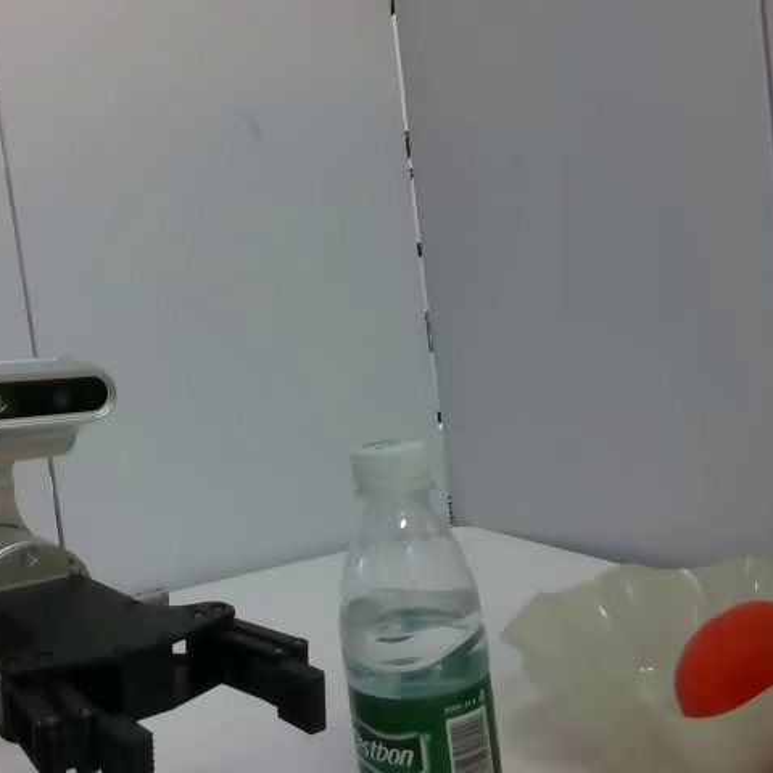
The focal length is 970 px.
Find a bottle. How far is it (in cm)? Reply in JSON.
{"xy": [413, 636], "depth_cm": 38.2}
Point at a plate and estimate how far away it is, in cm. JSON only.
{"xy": [627, 646], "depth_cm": 56.0}
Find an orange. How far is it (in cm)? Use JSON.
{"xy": [735, 661], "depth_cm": 45.3}
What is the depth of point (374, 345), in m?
1.00
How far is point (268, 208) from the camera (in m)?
0.94
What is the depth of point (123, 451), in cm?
89.4
